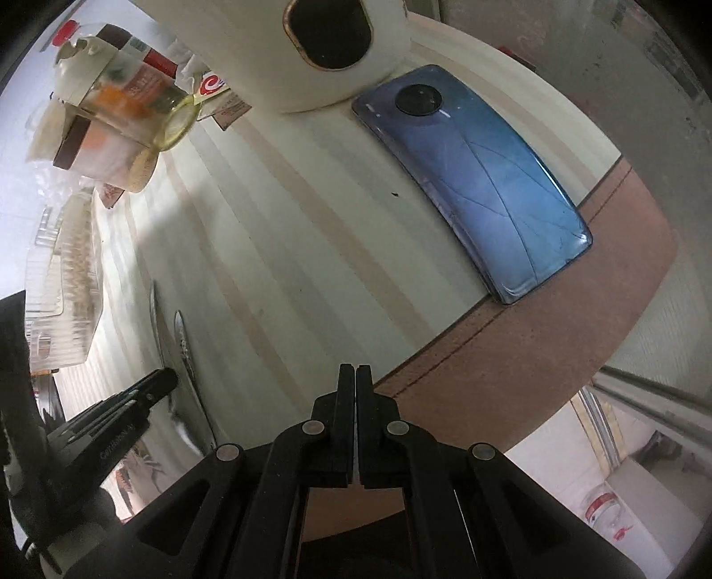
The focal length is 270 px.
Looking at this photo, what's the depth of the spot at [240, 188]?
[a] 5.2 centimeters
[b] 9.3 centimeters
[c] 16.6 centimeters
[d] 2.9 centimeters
c
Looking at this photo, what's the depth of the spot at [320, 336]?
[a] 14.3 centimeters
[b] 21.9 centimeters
a
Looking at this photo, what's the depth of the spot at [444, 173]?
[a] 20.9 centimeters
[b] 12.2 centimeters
b
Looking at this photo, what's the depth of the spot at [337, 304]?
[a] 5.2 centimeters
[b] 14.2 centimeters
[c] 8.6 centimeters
b
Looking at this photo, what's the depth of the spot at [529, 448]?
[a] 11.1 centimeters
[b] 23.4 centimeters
a
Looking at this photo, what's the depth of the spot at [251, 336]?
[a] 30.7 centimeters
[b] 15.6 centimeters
b
